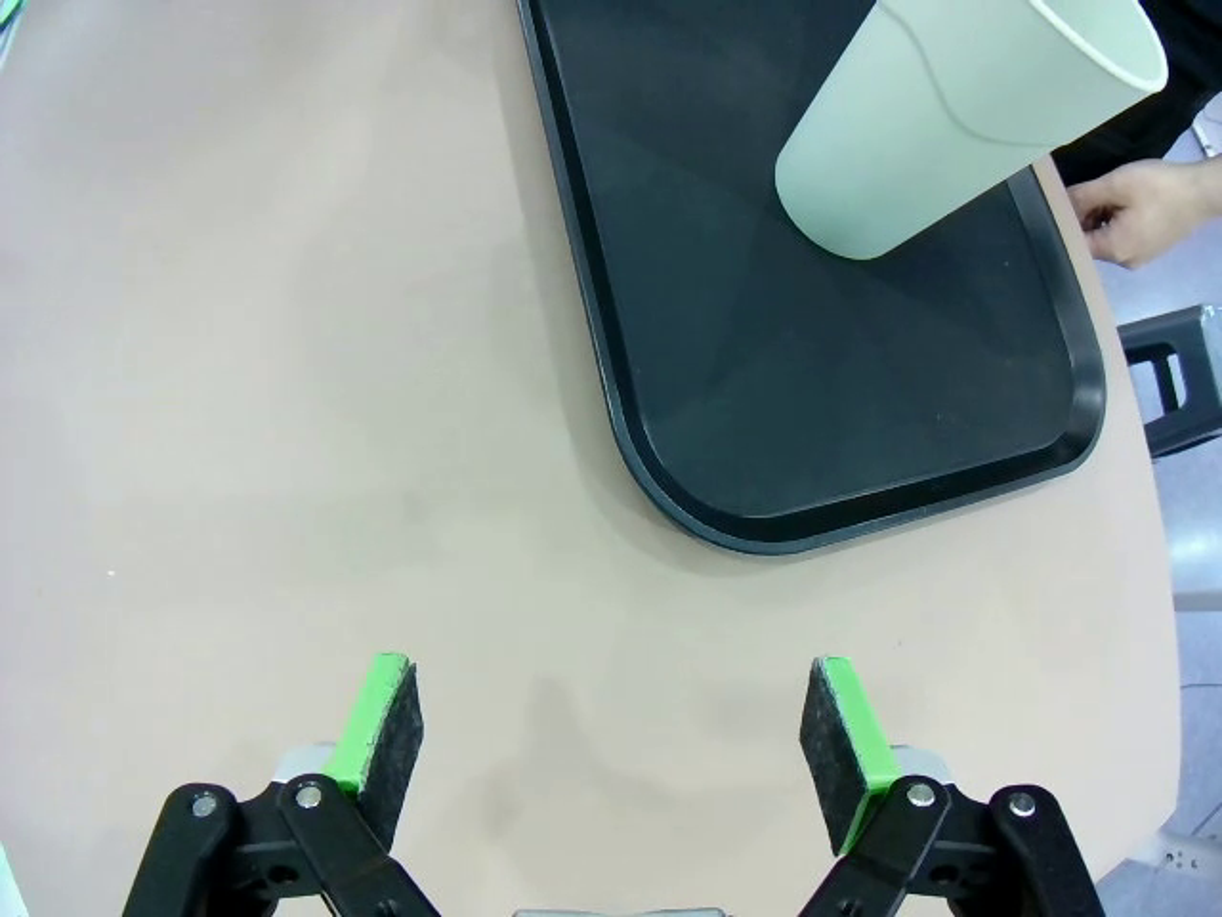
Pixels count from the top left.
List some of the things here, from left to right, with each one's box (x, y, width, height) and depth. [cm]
- black plastic tray: [519, 0, 587, 554], 26.5 cm
- light green cup: [775, 0, 394, 260], 17.5 cm
- black stool: [1119, 306, 103, 152], 102.2 cm

